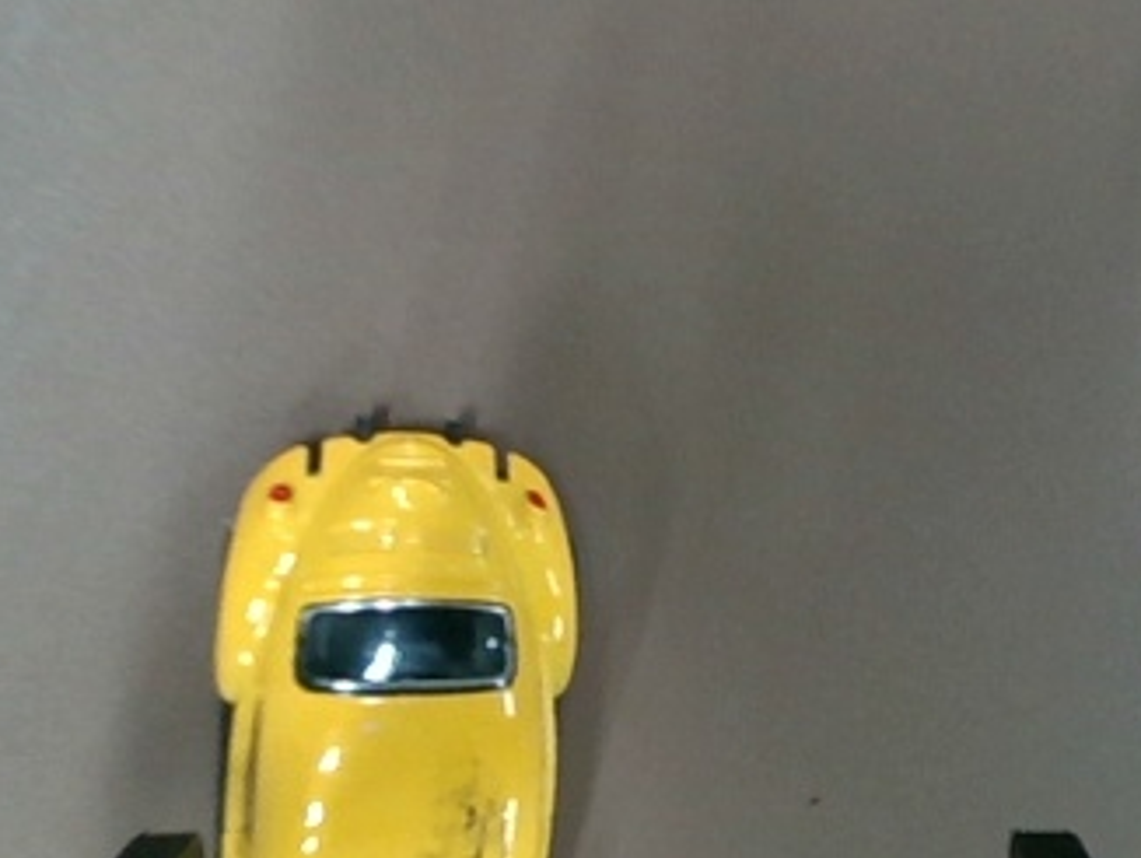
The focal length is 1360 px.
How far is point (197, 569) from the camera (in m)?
0.185
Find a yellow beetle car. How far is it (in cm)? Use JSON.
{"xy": [393, 660], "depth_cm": 16.3}
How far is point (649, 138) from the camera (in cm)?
19.0
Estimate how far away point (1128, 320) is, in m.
0.214
